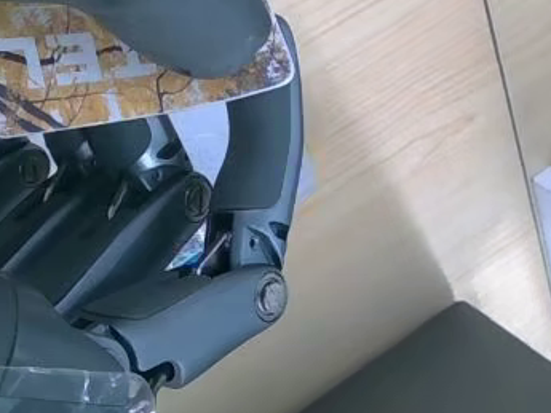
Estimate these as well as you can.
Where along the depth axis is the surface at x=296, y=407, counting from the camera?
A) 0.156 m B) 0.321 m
B) 0.321 m
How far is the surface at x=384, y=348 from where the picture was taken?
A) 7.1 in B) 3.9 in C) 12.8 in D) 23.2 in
C) 12.8 in
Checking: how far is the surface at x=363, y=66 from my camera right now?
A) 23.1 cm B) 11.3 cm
A) 23.1 cm
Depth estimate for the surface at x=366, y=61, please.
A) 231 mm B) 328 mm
A) 231 mm
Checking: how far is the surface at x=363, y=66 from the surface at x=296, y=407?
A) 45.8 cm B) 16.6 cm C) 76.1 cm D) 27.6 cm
B) 16.6 cm
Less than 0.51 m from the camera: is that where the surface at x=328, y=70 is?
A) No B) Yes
B) Yes
